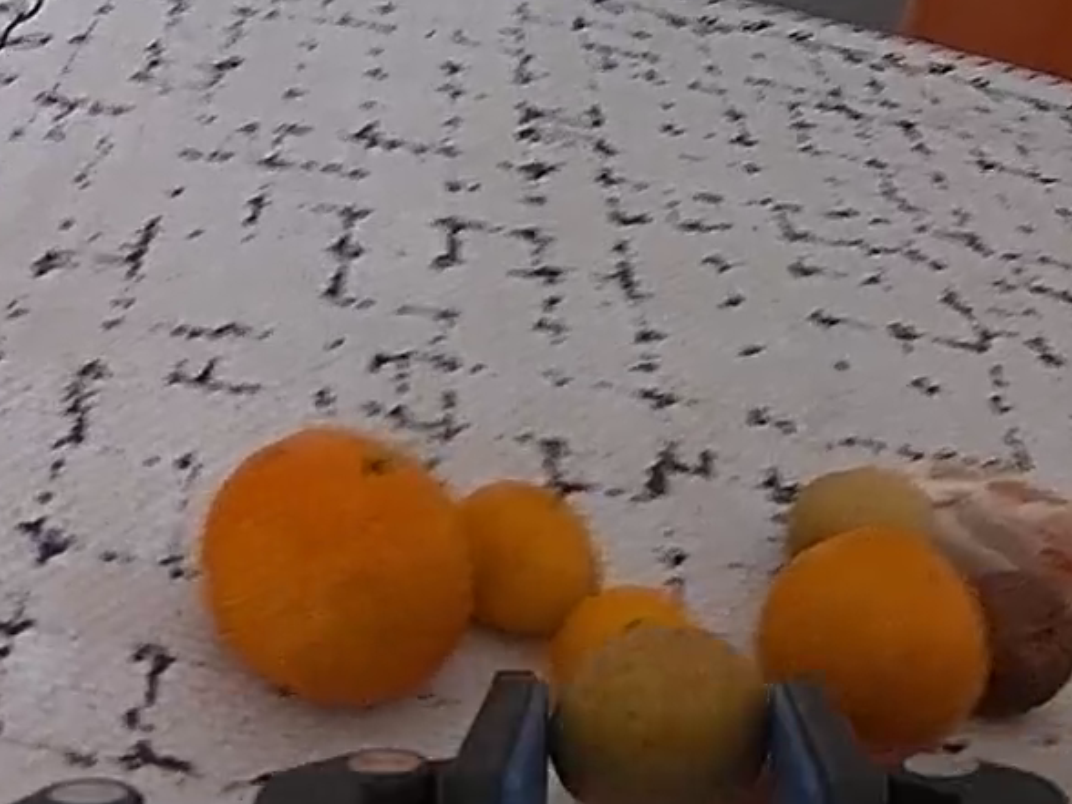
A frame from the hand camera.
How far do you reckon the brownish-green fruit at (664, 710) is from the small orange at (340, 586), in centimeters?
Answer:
Best guess: 6 centimeters.
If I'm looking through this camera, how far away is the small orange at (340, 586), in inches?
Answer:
The depth is 7 inches.
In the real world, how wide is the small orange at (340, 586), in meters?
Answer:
Looks like 0.04 meters.
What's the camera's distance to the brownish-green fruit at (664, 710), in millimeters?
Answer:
Close to 141 millimeters.
